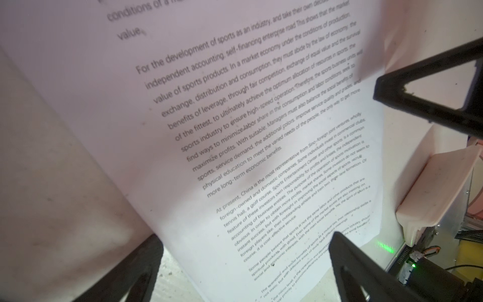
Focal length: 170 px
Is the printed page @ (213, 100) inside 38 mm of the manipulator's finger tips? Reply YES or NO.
NO.

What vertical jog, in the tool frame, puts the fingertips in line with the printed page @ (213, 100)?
Up: 68 mm.

